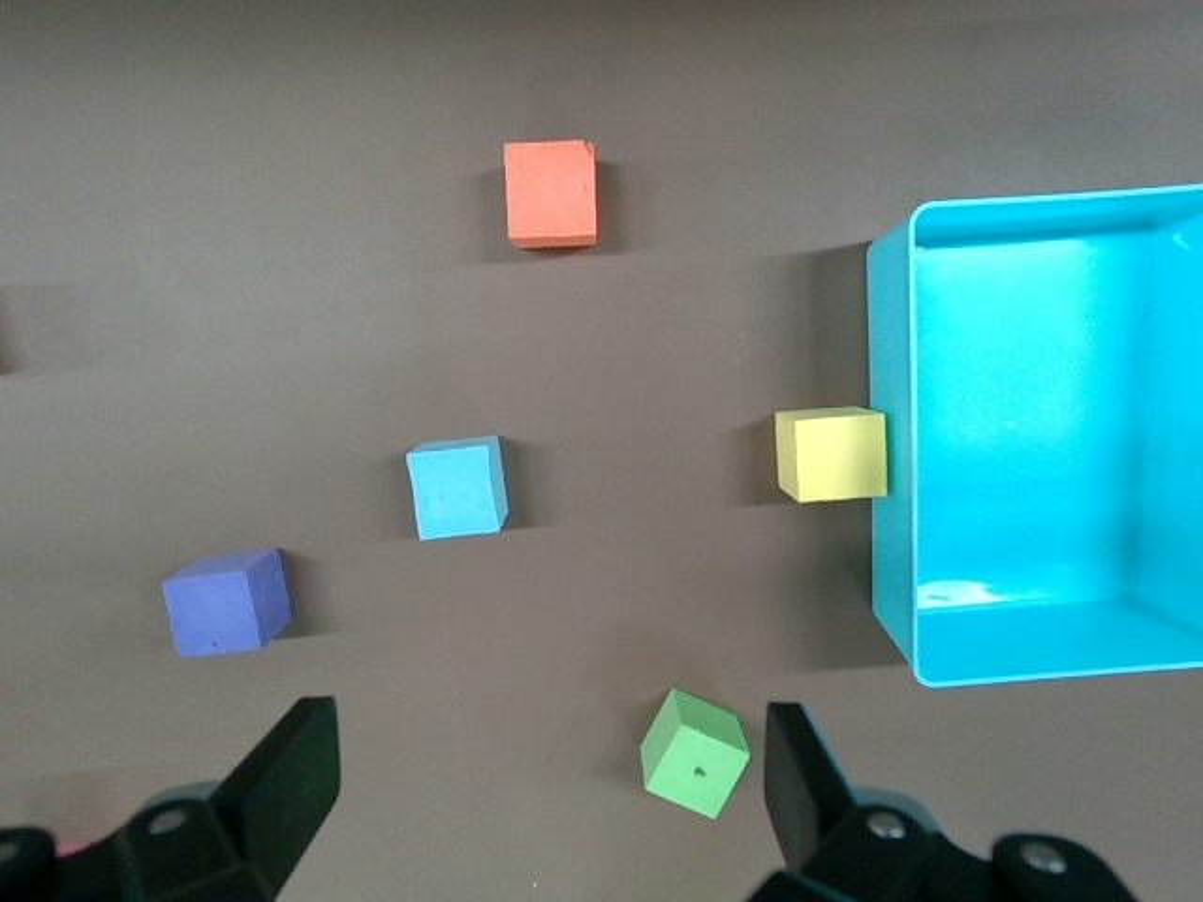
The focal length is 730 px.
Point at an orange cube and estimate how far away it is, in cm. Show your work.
Location: (549, 173)
Edges: (505, 196), (594, 192)
Apparent size = √((594 - 505)² + (196 - 192)²) = 89 px
True size ≈ 5.9 cm
Distance = focal length × true size / apparent size = 730 × 5.9 / 89 = 48.4 cm
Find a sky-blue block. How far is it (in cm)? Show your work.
Location: (457, 478)
Edges: (452, 441), (464, 534)
Apparent size = √((464 - 452)² + (534 - 441)²) = 94 px
True size ≈ 6.6 cm
Distance = focal length × true size / apparent size = 730 × 6.6 / 94 = 51.3 cm
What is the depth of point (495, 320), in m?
0.553
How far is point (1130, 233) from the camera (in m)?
0.546
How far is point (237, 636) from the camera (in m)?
0.528
